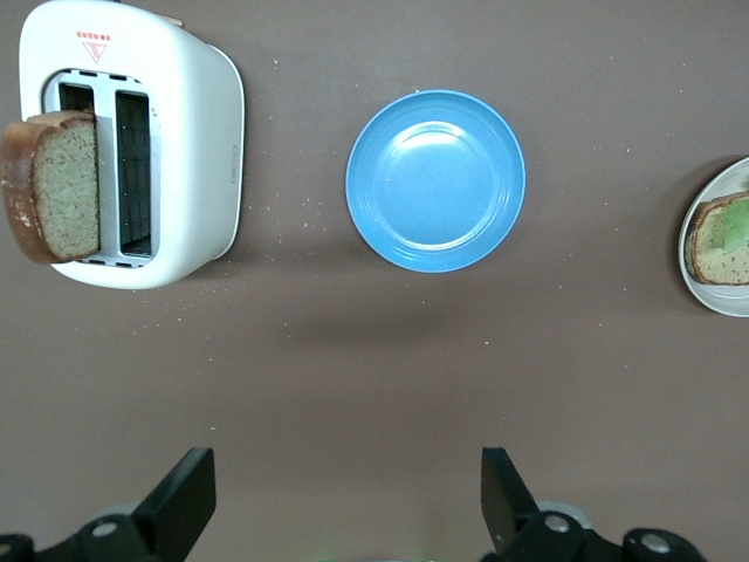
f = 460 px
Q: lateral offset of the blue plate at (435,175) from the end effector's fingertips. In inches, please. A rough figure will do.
Best guess: 3 inches to the right.
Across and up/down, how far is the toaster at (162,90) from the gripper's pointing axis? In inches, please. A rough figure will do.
Move the gripper 6 inches to the left and 8 inches up.
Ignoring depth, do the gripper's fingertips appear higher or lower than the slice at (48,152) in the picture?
The gripper's fingertips are lower in the picture.
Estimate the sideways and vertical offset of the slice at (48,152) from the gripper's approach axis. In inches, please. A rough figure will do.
To line the gripper up with the slice at (48,152) in its own frame, it should move 8 inches to the left and 5 inches up.
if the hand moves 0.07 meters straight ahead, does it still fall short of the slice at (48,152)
Yes
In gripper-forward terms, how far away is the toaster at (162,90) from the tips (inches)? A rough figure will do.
About 8 inches, forward only.
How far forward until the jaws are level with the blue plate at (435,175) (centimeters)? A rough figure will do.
It's 37 centimeters.
